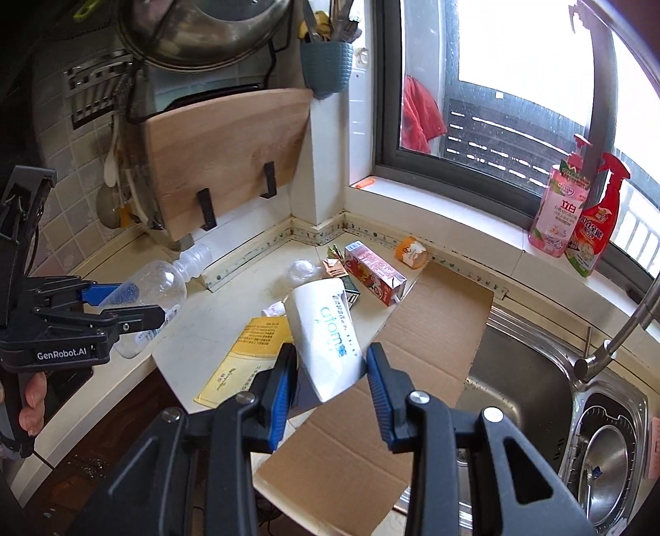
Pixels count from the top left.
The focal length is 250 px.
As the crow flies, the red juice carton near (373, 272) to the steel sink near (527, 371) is 406 mm.
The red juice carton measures 61 mm across.
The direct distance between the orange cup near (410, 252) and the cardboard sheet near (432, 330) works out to 177 mm.
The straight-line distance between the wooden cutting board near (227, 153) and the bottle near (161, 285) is 271 mm.
